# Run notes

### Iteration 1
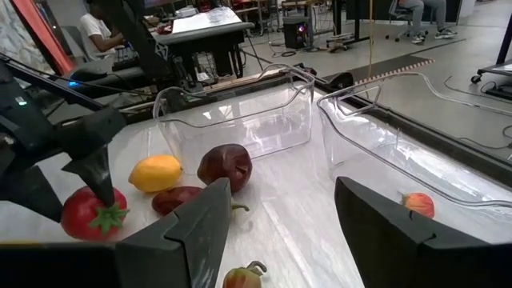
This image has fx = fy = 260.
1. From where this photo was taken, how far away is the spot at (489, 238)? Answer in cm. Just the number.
25.7
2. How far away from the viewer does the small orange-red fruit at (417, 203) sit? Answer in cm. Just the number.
28.6
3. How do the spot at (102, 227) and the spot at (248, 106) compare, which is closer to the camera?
spot at (102, 227)
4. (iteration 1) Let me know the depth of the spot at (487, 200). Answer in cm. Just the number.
29.4

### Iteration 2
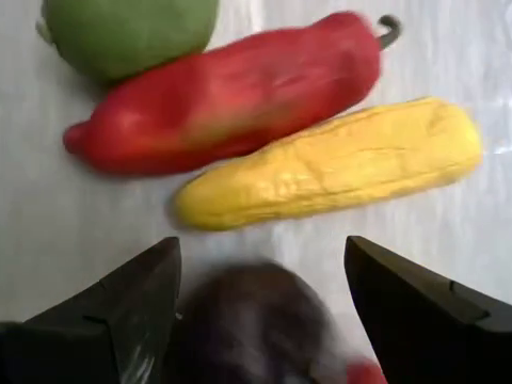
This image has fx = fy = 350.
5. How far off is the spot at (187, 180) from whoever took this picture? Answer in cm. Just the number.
15.6
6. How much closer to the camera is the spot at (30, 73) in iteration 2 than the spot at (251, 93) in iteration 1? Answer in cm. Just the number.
57.9
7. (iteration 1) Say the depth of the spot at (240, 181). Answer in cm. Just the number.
36.0
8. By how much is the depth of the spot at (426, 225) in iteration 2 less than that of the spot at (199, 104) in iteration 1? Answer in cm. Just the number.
51.5
